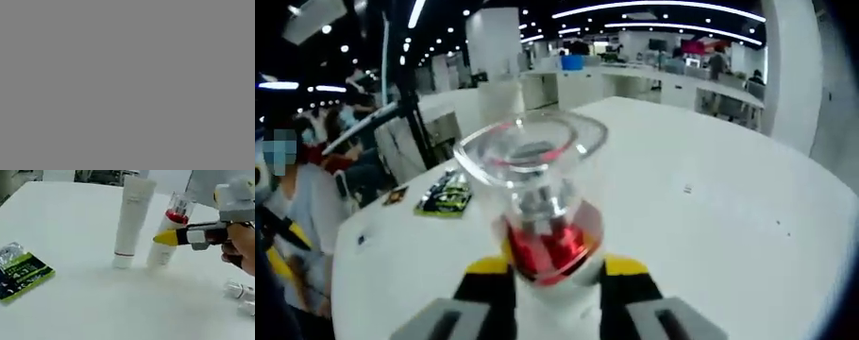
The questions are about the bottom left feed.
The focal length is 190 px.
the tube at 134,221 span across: 46 mm
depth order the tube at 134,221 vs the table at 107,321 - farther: the tube
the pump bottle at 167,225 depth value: 339 mm
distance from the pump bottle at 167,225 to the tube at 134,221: 61 mm
